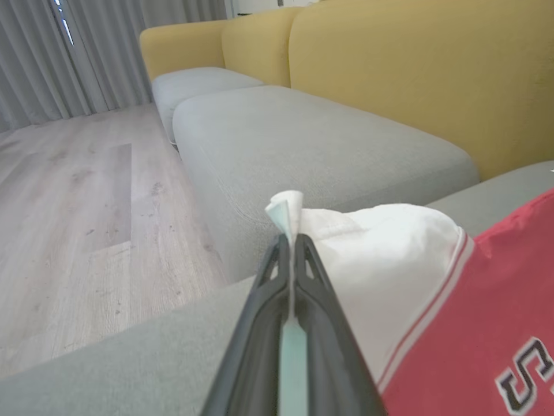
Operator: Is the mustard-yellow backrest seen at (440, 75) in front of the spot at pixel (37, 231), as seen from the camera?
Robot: yes
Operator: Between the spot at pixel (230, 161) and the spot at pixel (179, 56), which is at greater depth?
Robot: the spot at pixel (179, 56)
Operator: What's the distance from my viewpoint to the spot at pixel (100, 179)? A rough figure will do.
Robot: ~1513 millimetres
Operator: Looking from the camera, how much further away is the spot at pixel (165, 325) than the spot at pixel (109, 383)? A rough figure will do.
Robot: ~57 millimetres
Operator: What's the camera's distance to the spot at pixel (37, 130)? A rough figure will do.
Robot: ~2619 millimetres
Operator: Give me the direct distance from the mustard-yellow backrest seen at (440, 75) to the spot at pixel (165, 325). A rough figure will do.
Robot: ~787 millimetres
